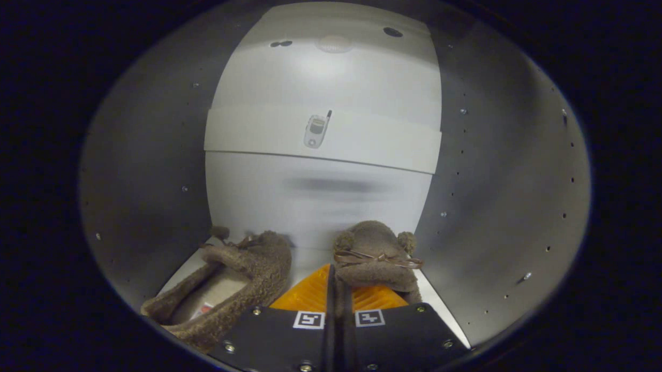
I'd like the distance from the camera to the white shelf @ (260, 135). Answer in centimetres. 20.7 centimetres
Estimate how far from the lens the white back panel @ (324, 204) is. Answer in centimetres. 23.5 centimetres
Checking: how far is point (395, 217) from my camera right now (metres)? 0.243 metres
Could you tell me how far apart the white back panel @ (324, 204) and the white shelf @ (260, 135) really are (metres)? 0.137 metres
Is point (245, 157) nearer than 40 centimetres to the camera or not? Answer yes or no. yes
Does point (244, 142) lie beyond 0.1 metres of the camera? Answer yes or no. yes
